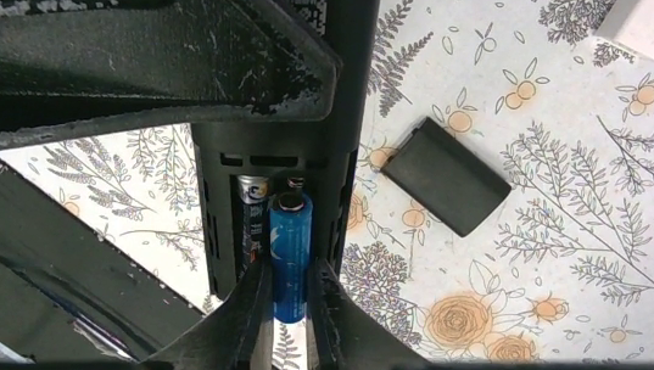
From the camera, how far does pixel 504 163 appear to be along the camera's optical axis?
299 millimetres

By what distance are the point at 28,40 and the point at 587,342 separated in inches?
13.82

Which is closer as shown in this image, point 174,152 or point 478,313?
point 174,152

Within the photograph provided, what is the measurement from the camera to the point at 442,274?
0.32 m

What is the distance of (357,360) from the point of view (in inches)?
2.99

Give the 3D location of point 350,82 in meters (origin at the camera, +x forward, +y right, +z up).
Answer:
(0.111, 0.005, 0.021)

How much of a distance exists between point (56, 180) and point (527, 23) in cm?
28.0

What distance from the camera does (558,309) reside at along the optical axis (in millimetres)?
329

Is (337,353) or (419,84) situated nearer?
(337,353)

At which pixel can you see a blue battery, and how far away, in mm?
[292,253], 130 mm

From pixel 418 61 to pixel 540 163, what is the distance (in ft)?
0.29

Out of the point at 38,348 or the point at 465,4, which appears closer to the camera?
the point at 465,4

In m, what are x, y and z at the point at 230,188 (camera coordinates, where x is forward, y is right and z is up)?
(0.128, -0.024, -0.001)

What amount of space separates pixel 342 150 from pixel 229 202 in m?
0.03

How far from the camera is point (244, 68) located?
0.10 meters

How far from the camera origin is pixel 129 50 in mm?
92

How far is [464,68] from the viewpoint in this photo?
0.28m

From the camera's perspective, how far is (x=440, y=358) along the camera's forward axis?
0.34m
